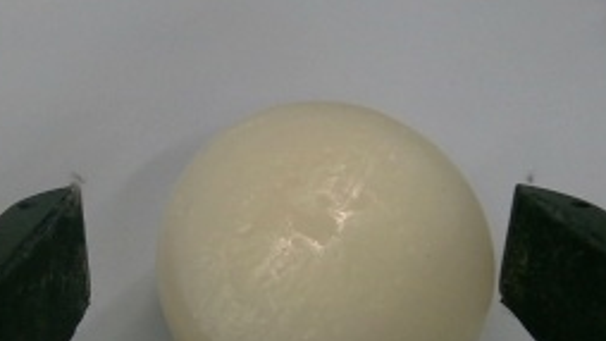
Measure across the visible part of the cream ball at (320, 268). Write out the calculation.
Actual span ≈ 6.2 cm
Endpoints: (158, 268), (492, 268)
Span in the image = 492 - 158 = 334 px
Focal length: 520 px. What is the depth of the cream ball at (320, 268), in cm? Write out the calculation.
Distance = focal length · actual span / span in the image = 520 · 6.2 / 334 = 9.7 cm
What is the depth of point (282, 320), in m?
0.089
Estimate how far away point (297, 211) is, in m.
0.096
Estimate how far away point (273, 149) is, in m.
0.102
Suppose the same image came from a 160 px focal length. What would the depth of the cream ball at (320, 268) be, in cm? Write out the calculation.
Distance = focal length · actual span / span in the image = 160 · 6.2 / 334 = 3.0 cm
